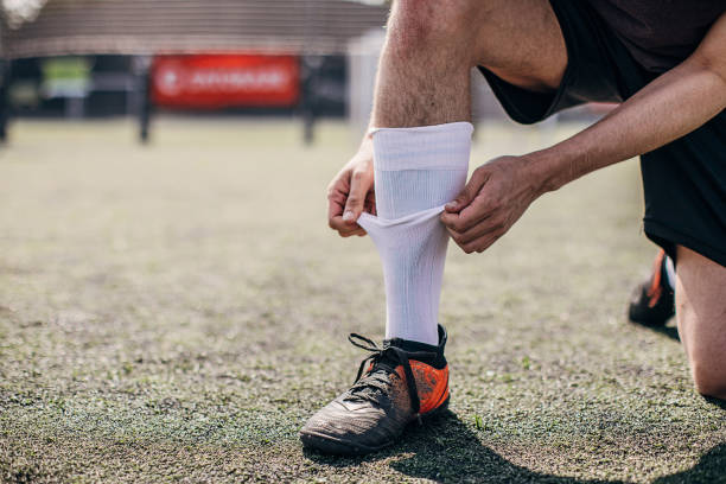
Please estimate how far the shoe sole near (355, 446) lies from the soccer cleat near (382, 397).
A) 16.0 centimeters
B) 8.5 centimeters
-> B
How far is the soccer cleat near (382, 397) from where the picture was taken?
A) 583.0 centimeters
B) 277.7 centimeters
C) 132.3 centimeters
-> C
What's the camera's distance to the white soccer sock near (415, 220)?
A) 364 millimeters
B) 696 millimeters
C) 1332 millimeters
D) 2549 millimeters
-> C
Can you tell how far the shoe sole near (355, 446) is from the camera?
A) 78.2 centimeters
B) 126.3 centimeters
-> B
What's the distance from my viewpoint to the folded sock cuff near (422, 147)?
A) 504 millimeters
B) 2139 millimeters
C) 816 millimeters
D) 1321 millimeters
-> D
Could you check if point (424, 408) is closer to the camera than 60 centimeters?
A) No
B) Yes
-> A
